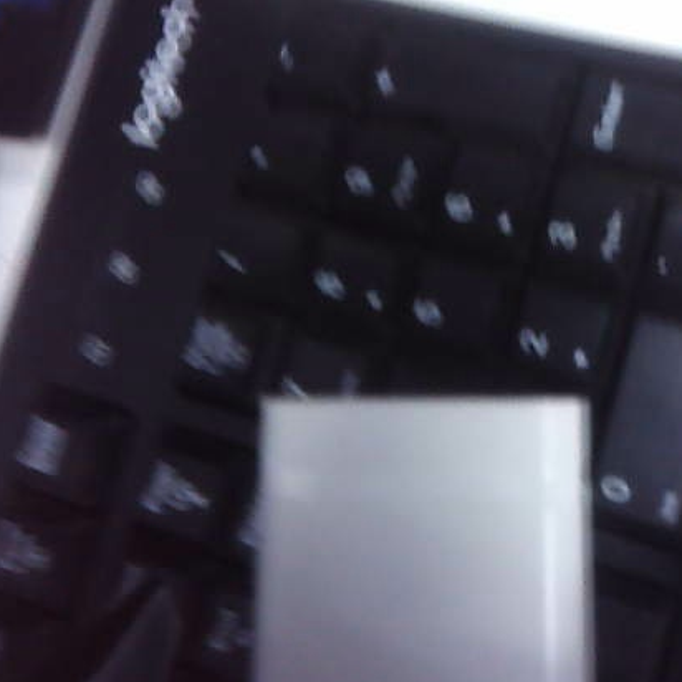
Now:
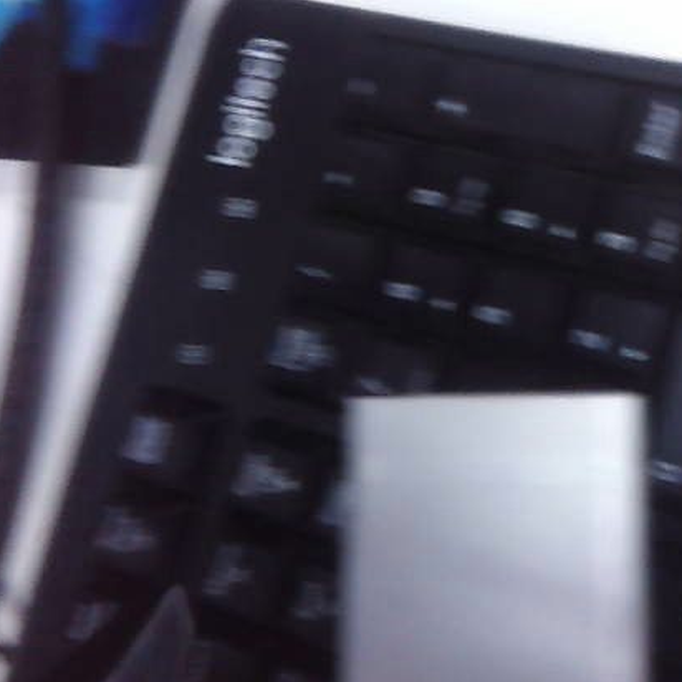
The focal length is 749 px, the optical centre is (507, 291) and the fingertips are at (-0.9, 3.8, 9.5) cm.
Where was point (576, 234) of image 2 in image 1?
[521, 226]
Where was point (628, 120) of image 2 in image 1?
[577, 105]
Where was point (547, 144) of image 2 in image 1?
[490, 129]
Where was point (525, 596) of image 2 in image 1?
[454, 627]
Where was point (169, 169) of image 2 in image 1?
[68, 148]
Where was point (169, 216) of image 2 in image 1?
[68, 198]
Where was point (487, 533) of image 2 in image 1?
[412, 553]
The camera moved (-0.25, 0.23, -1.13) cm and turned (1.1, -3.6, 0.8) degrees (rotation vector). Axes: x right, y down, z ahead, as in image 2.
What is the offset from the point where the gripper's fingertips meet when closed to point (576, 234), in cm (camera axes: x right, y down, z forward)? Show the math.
Same point in image 1: (521, 226)
Lens distortion: small
Corrected for the turn = (521, 226) rotated by (-1.1, 3.6, -0.8) degrees = (567, 240)
Parallax in x = 567 - 576 = -9 px, too small to triangulate
Estimated depth ~ 14.0 cm
Right of the camera = (x - centre x) * depth / focal length = (576 - 507) * 14.0 / 749 = 1.3 cm
Down from the camera = (y - centre y) * depth / focal length = (234 - 291) * 14.0 / 749 = -1.1 cm
From the fingertips = (right, down, depth) - fingertips = (1.3, -1.1, 14.0) - (-0.9, 3.8, 9.5) = (2.2, -4.9, 4.5) cm
Between the fingers? no
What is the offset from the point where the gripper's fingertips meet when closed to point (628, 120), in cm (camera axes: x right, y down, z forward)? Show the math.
Same point in image 1: (577, 105)
Lens distortion: small
Corrected for the turn = (577, 105) rotated by (-1.1, 3.6, -0.8) degrees = (622, 118)
Parallax in x = 622 - 628 = -6 px, too small to triangulate
Estimated depth ~ 14.1 cm
Right of the camera = (x - centre x) * depth / focal length = (628 - 507) * 14.1 / 749 = 2.3 cm
Down from the camera = (y - centre y) * depth / focal length = (120 - 291) * 14.1 / 749 = -3.2 cm
From the fingertips = (right, down, depth) - fingertips = (2.3, -3.2, 14.1) - (-0.9, 3.8, 9.5) = (3.2, -7.0, 4.6) cm
Between the fingers? no
